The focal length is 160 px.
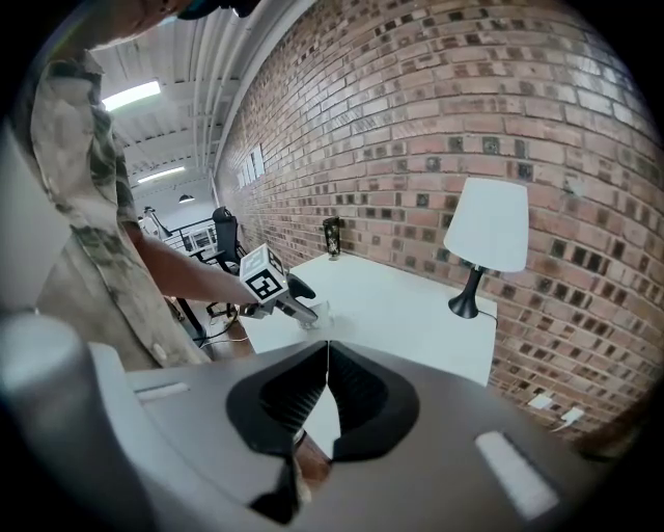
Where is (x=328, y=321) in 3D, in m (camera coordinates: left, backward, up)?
(0.008, -0.408, -0.154)

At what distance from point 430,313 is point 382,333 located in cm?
16.6

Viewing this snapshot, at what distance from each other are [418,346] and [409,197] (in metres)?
0.48

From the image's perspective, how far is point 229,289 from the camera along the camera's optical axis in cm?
27.5

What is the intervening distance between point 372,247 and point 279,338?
0.55 metres

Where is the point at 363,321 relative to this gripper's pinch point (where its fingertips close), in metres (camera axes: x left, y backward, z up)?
(-0.097, -0.311, -0.106)

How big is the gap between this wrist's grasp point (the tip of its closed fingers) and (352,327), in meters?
0.32

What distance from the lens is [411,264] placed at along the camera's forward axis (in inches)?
23.46

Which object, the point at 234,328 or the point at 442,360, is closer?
the point at 442,360

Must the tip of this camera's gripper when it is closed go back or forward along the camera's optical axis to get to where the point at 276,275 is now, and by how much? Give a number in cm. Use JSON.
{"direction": "forward", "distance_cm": 15.9}

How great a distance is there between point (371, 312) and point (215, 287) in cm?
40.3

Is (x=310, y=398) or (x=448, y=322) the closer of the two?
(x=310, y=398)

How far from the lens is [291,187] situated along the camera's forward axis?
3.428 ft

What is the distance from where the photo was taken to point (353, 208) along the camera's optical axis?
715mm

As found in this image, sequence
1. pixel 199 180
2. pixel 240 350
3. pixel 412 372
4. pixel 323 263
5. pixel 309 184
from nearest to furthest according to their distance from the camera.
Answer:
pixel 412 372, pixel 323 263, pixel 309 184, pixel 240 350, pixel 199 180

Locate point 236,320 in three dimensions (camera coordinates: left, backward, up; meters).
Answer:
(1.024, -1.484, -0.603)

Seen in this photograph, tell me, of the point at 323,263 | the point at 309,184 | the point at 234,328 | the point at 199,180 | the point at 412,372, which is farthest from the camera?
the point at 199,180

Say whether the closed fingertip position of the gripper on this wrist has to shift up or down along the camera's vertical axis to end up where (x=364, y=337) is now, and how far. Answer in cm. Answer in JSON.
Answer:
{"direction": "down", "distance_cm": 13.0}

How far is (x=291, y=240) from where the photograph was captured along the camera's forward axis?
1.34 meters

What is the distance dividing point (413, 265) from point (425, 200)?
0.26m

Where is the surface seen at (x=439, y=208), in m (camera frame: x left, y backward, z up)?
(-0.357, -0.442, 0.185)

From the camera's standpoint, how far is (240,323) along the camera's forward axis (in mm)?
1459

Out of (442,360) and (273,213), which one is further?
(273,213)

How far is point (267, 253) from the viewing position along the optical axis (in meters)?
0.28

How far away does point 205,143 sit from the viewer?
7.261 ft

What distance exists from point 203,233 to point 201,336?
370.7cm

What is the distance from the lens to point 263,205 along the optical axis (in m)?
1.58
